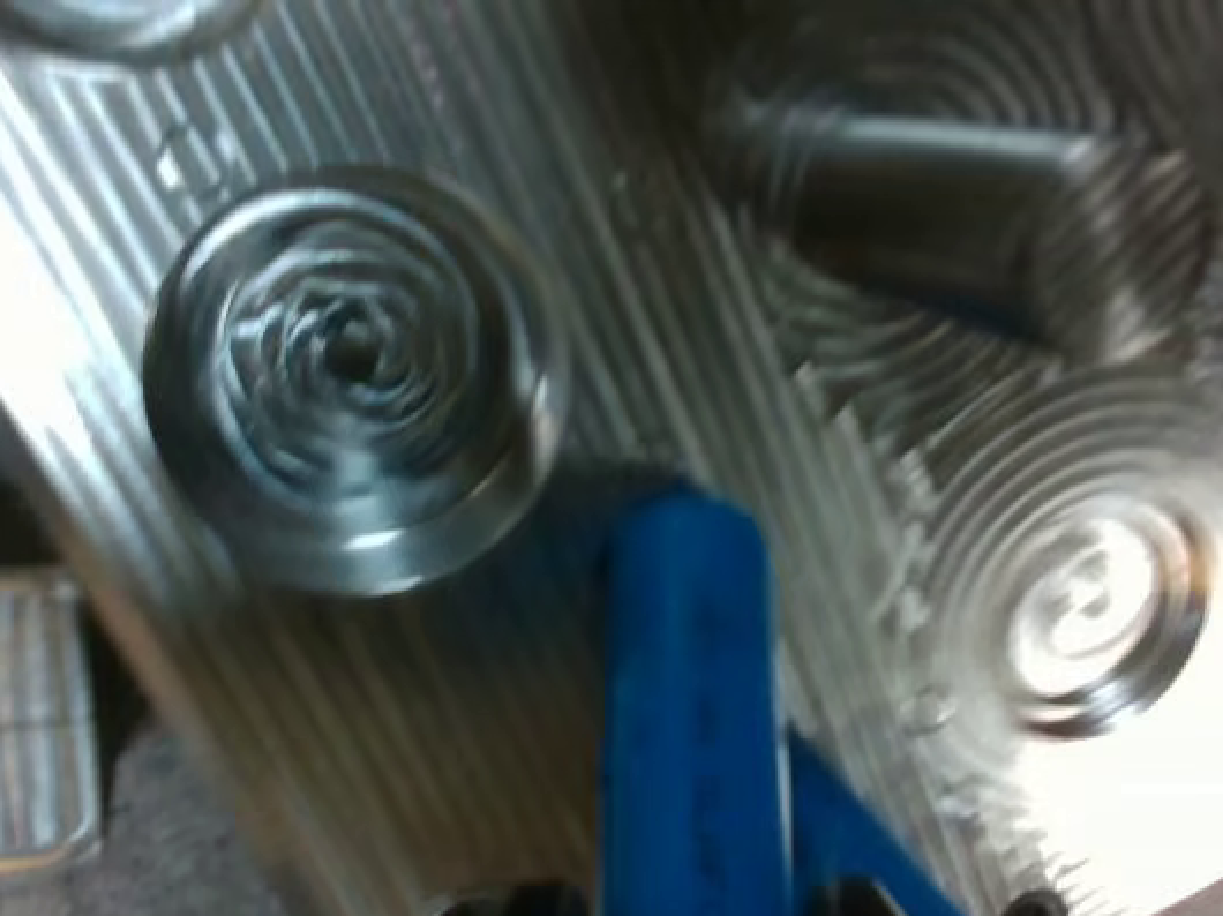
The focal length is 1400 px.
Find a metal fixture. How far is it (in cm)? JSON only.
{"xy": [356, 356], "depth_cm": 14.2}
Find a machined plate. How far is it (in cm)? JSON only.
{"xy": [1062, 628], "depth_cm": 17.2}
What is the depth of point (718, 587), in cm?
12.8
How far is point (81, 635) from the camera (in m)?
0.166
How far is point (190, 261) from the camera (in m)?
0.130
